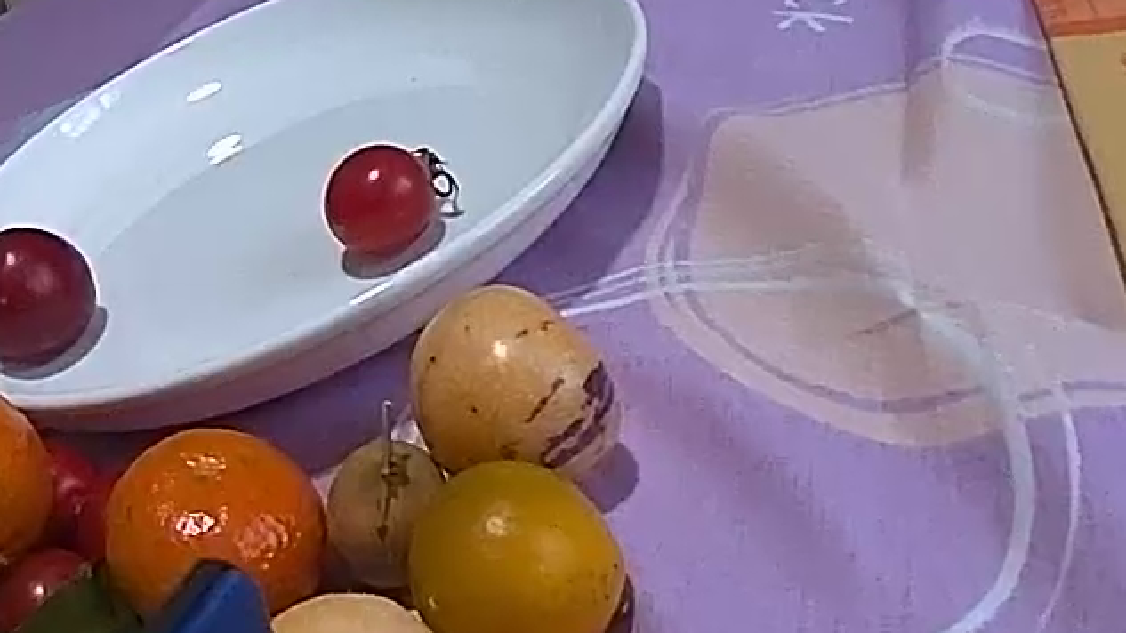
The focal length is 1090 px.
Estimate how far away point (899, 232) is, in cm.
27.5
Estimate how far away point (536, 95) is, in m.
0.36
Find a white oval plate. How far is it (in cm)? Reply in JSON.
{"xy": [194, 166], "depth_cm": 38.4}
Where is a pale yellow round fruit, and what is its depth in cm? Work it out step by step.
Pixel: (500, 374)
Endpoints: (411, 380), (611, 380)
Apparent size = 611 − 411 = 200 px
Actual size ≈ 3.9 cm
Depth = focal length × actual size / apparent size = 1090 × 3.9 / 200 = 21.3 cm
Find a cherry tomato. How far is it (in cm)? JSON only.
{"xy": [381, 198], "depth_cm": 28.7}
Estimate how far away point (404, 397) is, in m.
0.26
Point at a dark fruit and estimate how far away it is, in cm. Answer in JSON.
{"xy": [36, 294], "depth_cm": 27.0}
